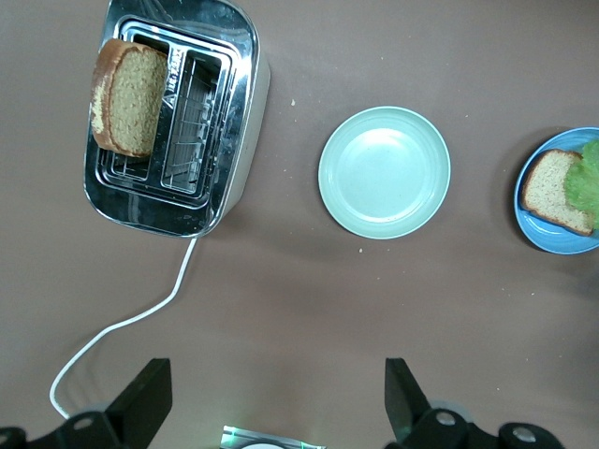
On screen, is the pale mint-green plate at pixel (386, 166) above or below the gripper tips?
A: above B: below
A
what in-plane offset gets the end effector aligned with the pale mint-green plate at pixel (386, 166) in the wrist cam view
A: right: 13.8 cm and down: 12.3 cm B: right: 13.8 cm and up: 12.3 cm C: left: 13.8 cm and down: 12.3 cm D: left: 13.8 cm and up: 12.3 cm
B
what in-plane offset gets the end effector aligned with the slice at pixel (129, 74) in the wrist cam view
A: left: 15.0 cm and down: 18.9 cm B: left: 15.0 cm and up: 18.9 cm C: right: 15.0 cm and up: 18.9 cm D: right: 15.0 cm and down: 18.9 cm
B
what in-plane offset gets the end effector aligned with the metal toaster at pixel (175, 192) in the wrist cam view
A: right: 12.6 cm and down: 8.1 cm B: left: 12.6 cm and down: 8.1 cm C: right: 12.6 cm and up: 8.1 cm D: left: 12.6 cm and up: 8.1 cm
D
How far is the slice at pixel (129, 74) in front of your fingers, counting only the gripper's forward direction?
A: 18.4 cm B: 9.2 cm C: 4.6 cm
A
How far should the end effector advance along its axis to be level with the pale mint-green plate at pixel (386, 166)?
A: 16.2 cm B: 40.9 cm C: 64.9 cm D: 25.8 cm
B
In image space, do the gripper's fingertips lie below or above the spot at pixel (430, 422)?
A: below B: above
B
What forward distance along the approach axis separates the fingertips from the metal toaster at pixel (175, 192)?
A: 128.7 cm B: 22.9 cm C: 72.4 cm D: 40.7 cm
B
